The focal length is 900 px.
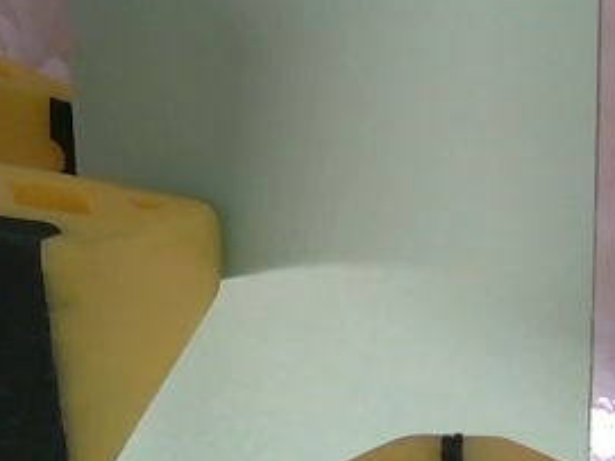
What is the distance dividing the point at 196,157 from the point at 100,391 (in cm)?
5.0

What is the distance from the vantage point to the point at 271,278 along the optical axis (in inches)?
5.92

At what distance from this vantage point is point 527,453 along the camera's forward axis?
0.280 ft

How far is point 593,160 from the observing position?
103mm

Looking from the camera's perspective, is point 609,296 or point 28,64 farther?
point 28,64

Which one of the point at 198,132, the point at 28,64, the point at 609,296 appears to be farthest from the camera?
the point at 28,64

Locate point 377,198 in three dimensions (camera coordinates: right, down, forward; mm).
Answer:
(10, -5, 131)

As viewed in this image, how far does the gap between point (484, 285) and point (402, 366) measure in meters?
0.021

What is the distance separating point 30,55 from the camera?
20.1cm

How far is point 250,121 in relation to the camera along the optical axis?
0.482 ft

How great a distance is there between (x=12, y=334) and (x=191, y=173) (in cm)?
5.5

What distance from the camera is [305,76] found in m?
0.137

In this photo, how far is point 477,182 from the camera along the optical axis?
11.7 centimetres

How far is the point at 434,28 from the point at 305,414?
67 mm

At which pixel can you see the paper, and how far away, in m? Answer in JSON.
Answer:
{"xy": [339, 48], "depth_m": 0.131}

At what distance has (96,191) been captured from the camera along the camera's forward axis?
0.130m

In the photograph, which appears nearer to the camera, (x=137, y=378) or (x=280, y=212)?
(x=137, y=378)

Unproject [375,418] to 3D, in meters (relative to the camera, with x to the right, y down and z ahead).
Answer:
(0.011, 0.029, 0.139)
